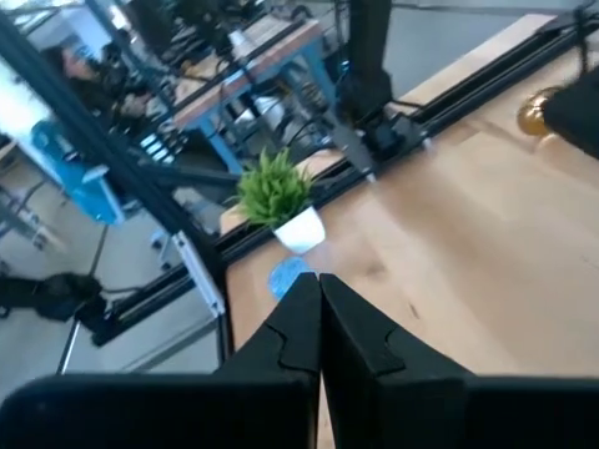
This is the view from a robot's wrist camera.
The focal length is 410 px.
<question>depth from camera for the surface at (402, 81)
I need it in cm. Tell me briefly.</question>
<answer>Maybe 280.1 centimetres.</answer>
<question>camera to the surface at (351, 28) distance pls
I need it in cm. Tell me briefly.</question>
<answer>Around 50.2 centimetres.</answer>
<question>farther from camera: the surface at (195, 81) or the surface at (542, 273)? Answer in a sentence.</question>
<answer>The more distant is the surface at (195, 81).</answer>
